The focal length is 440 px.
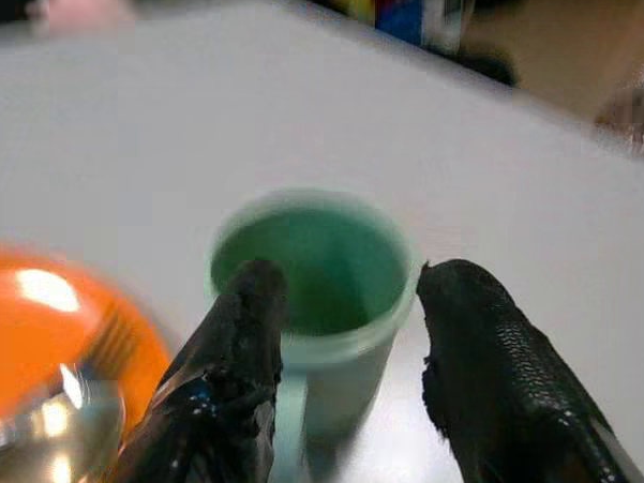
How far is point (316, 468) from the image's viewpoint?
0.184m

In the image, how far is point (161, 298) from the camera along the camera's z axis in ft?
0.762

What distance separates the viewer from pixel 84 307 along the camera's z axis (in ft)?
0.724

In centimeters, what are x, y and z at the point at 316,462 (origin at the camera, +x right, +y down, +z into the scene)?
(-0.2, 9.4, 18.6)

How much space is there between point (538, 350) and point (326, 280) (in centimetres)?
15.1

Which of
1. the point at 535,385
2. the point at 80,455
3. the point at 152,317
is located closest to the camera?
the point at 535,385

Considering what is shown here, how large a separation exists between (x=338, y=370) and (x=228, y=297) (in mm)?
78

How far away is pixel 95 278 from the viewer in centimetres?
23.2

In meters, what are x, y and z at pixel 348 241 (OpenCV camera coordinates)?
(0.012, 0.000, 0.197)

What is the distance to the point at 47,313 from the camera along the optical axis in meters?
0.218

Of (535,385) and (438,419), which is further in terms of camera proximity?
(438,419)

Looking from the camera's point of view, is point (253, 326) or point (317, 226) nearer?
point (253, 326)

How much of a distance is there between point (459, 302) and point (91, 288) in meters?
0.209

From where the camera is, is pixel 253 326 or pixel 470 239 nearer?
pixel 253 326

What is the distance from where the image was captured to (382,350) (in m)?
0.159

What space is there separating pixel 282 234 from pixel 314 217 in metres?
0.016

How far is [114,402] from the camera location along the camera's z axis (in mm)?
183

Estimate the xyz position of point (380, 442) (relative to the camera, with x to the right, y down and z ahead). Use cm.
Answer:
(2.6, 8.8, 19.0)

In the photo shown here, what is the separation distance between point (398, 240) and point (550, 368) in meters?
0.115

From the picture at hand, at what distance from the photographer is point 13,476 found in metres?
0.158

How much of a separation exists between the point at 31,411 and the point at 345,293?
13.8 cm

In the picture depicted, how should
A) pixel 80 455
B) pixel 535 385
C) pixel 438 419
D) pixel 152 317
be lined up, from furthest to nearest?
pixel 152 317 > pixel 80 455 > pixel 438 419 > pixel 535 385

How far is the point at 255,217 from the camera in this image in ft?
0.604
